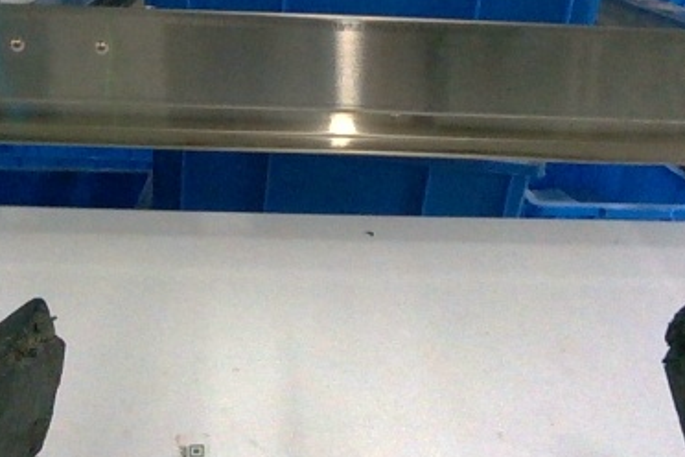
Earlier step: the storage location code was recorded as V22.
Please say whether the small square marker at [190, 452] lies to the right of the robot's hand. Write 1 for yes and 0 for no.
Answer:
0
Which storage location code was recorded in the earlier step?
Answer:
The recorded storage location code was V22.
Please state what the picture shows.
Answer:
The picture shows a nearly empty white surface between two dark gripper fingers, with a metal beam and blue containers beyond it.
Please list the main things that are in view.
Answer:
White surface, metal beam, blue containers, gripper fingers, small square marker
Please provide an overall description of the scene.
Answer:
A mostly bare white surface fills the lower part of the view, with a dark gripper finger at each side edge. A shiny metal beam runs across the upper part, and blue plastic containers are visible behind it.
